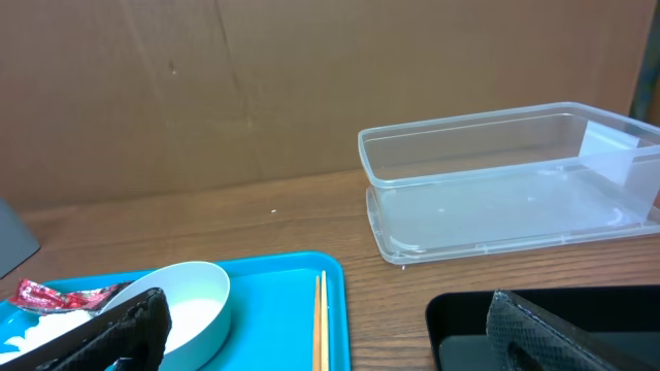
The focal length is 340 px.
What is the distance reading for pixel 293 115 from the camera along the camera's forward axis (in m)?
0.591

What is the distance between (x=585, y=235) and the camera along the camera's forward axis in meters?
0.365

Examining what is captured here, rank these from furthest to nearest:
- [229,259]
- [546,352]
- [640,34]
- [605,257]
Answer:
[640,34]
[229,259]
[605,257]
[546,352]

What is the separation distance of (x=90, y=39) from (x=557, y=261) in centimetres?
72.3

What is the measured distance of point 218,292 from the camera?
0.349 meters

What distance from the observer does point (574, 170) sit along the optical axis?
329 millimetres

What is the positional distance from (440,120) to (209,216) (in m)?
0.392

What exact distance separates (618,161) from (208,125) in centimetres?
57.4

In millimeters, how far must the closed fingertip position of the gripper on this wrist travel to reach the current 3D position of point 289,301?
272

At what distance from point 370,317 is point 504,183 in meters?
0.188

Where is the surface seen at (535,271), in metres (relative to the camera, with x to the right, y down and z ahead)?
(0.213, 0.089, 0.338)

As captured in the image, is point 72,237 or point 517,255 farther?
point 72,237

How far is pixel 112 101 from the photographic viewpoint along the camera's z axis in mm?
583

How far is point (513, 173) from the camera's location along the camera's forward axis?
0.325 m

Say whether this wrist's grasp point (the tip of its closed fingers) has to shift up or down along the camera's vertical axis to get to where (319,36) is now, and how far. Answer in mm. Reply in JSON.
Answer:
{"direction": "up", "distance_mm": 270}

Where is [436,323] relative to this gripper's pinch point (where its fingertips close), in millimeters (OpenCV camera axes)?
(93, 83, 187)

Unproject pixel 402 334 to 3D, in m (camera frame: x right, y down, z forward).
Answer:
(0.067, 0.133, 0.295)

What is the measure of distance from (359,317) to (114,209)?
21.54 inches

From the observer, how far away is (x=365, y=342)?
0.962ft

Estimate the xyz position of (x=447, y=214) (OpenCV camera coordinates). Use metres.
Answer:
(0.127, 0.033, 0.354)

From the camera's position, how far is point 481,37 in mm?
529

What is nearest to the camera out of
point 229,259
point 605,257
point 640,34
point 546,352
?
point 546,352

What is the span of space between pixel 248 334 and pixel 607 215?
39.9cm

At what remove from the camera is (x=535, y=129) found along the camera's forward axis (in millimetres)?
481

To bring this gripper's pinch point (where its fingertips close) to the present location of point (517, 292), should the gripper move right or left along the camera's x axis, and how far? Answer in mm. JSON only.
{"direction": "right", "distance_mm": 159}

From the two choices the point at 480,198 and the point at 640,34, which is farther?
the point at 640,34

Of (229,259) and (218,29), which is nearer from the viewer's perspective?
(229,259)
